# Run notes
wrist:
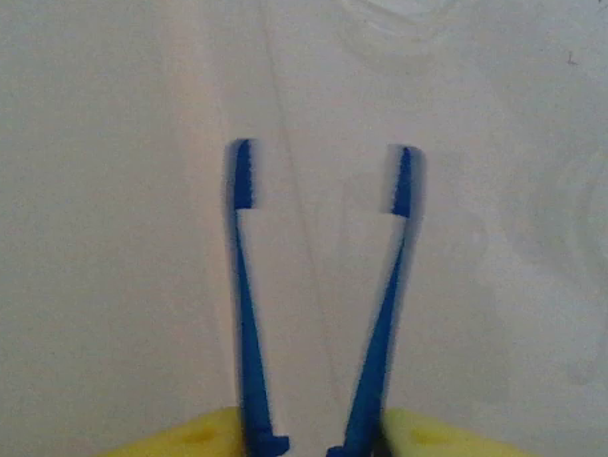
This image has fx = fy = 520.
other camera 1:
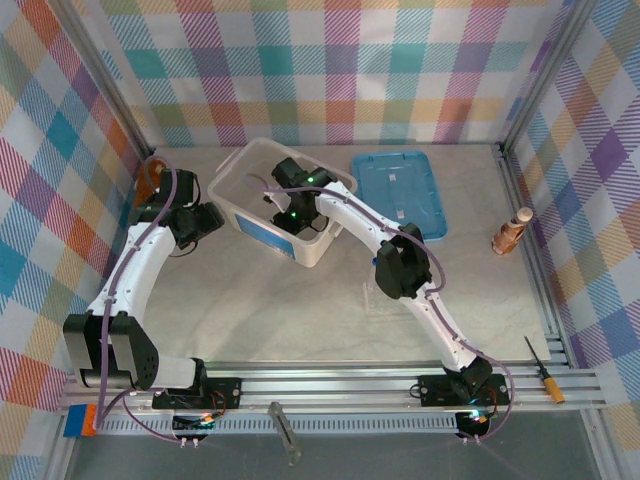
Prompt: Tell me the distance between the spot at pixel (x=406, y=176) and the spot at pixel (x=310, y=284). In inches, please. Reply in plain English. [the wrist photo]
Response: ~1.6 inches

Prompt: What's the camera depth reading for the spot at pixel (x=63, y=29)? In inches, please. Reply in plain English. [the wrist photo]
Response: Its depth is about 6.7 inches.

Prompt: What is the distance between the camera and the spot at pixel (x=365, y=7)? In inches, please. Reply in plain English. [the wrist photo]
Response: Looks like 5.7 inches.

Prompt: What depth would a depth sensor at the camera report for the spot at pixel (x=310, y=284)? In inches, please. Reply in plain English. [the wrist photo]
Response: It's roughly 6.1 inches from the lens.

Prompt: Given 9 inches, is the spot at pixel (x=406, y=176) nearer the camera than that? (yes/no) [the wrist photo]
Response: Yes.

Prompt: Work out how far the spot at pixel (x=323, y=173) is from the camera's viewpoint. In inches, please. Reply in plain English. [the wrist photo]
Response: Roughly 6.0 inches.

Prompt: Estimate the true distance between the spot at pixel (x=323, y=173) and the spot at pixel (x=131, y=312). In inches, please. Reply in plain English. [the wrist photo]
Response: 3.1 inches

